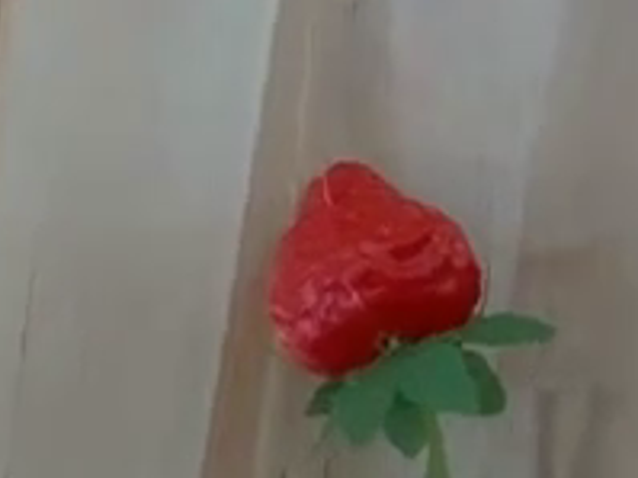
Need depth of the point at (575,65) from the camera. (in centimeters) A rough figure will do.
Roughly 19 cm.

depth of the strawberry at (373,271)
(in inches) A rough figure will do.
It's 6 in away.

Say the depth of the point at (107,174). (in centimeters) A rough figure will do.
Looks like 18 cm.

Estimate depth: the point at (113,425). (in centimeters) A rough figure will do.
Roughly 18 cm.

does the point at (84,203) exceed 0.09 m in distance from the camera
Yes.

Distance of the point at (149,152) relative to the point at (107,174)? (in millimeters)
About 8 mm, straight-line.

